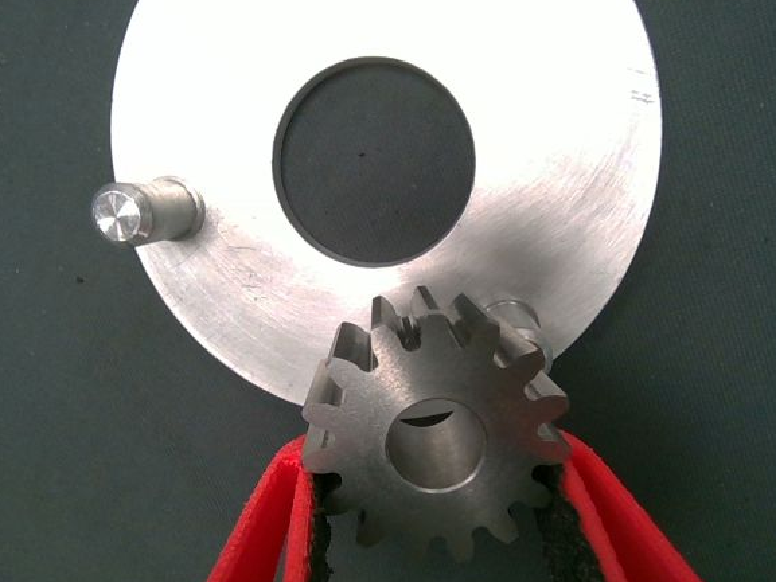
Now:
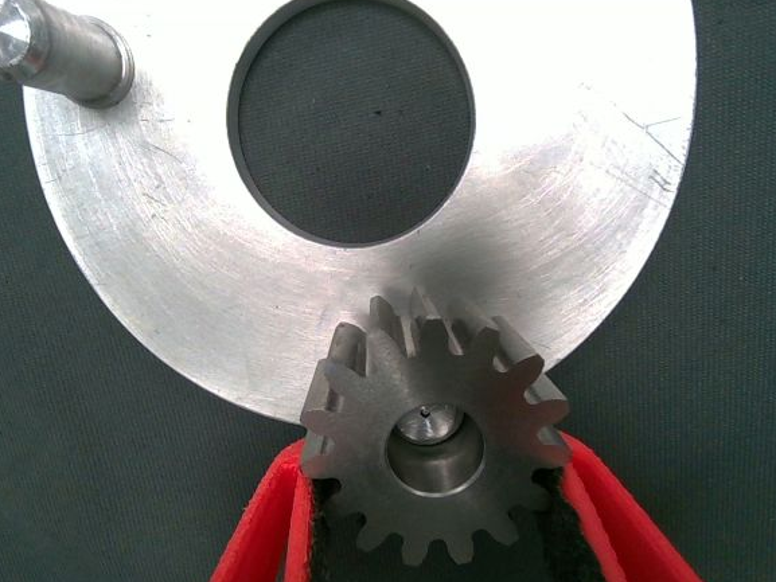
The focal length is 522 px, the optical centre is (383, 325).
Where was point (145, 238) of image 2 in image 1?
[256, 317]
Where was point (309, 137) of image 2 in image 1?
[347, 195]
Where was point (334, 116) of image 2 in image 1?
[360, 171]
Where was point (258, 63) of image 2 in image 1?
[290, 156]
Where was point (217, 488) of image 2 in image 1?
hidden
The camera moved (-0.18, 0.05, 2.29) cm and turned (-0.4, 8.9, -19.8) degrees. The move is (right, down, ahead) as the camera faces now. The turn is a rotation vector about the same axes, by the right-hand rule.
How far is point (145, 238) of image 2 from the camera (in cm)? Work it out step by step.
Same point in image 1: (256, 317)
Lens distortion: small
Corrected for the turn = (256, 317) rotated by (0.4, -8.9, 19.8) degrees = (179, 254)
Parallax in x = 179 - 145 = 34 px
Pixels from centre = 179 - 383 = -204 px
Depth = (focal length × move right - pixels from centre × move ahead) / parallax = (522 × (-0.18) - (-204) × 2.29) / 34 = (-93.96 - (-467.16)) / 34 = 373.2 / 34 = 11.0 cm
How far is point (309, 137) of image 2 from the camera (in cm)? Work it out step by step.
Same point in image 1: (347, 195)
Lens distortion: small
Corrected for the turn = (347, 195) rotated by (0.4, -8.9, 19.8) degrees = (314, 170)
Parallax in y = 170 - 137 = 33 px
Pixels from centre = 170 - 325 = -155 px
Depth = (focal length × move down - pixels from centre × move ahead) / parallax = (522 × 0.05 - (-155) × 2.29) / 33 = (26.1 - (-354.95)) / 33 = 381.05 / 33 = 11.5 cm
